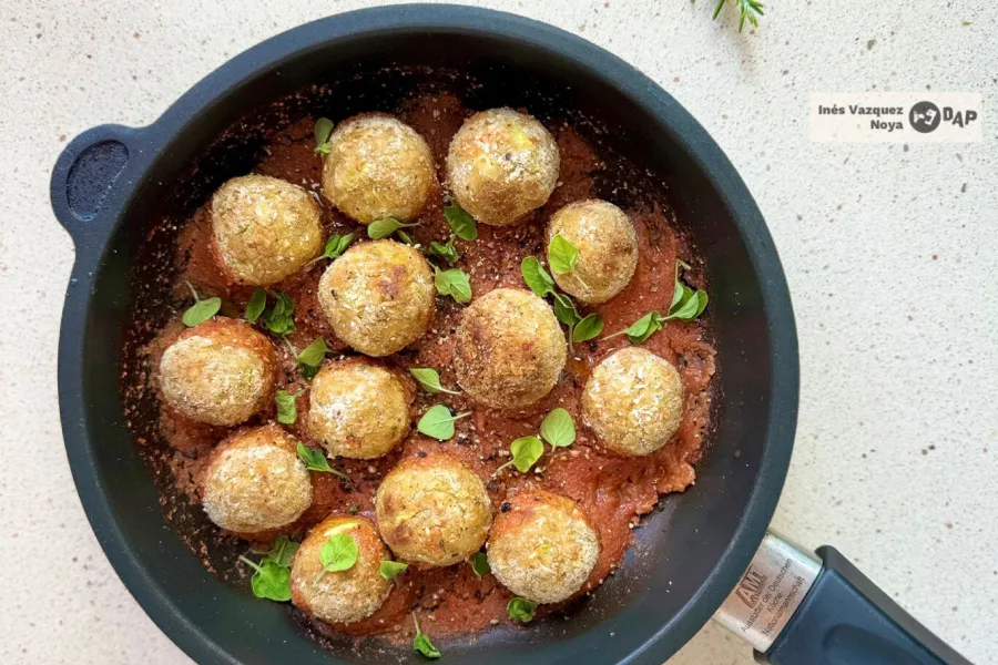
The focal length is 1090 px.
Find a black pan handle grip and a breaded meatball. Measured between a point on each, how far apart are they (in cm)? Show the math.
Black pan handle grip: at (91, 180), depth ~ 38.6 cm
Breaded meatball: at (508, 349), depth ~ 39.8 cm
Difference across the image ~ 16.0 cm
Depth difference = 39.8 - 38.6 = 1.2 cm
Straight-line distance = sqrt(difference across the image**2 + depth difference**2) = sqrt(16.0**2 + 1.2**2) = 16.0 cm
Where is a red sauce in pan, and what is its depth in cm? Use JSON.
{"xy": [487, 427], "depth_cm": 43.5}
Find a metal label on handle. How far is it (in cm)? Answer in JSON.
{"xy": [769, 592], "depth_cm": 40.2}
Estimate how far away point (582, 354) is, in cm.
43.9
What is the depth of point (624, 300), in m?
0.440
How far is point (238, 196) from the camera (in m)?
0.409
